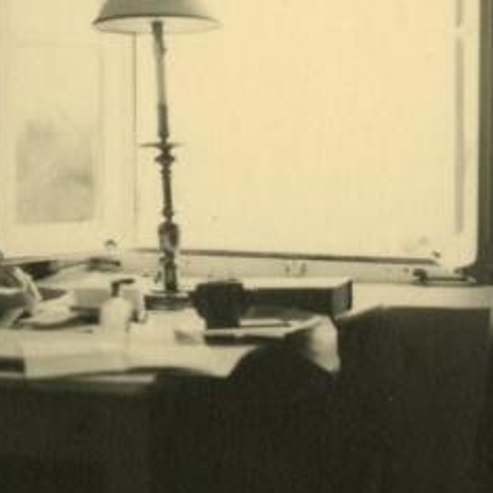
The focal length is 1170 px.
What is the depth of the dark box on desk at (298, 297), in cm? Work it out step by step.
Opposite edges: (244, 294), (353, 298)
True size ~ 21.0 cm
Size in the image = sqrt((353 - 244)**2 + (298 - 294)**2) = 109 px
Depth = focal length * true size / size in the image = 1170 * 21.0 / 109 = 225.4 cm
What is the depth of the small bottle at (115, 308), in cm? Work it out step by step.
Opposite edges: (115, 280), (115, 330)
True size ~ 9.6 cm
Size in the image = 330 - 280 = 50 px
Depth = focal length * true size / size in the image = 1170 * 9.6 / 50 = 224.6 cm
